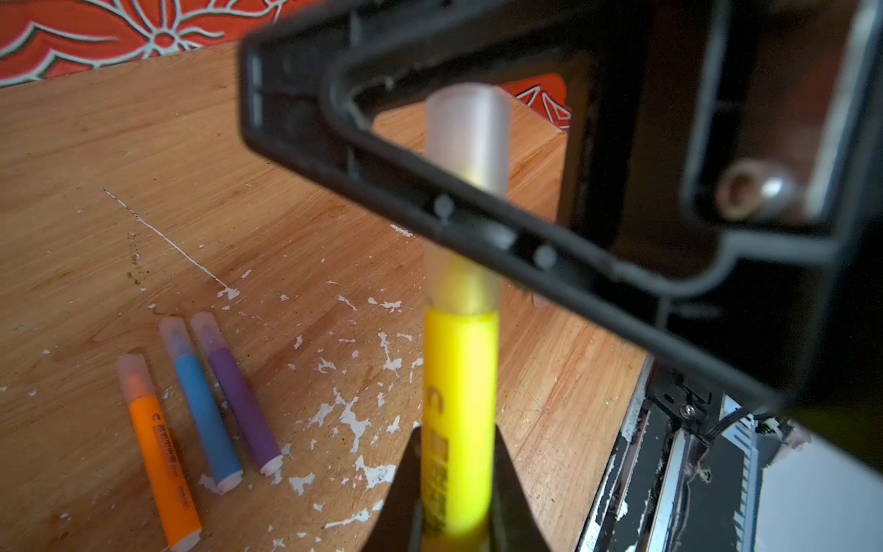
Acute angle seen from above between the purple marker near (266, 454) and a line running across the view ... 50°
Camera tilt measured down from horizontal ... 56°
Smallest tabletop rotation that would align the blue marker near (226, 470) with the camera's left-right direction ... 52°
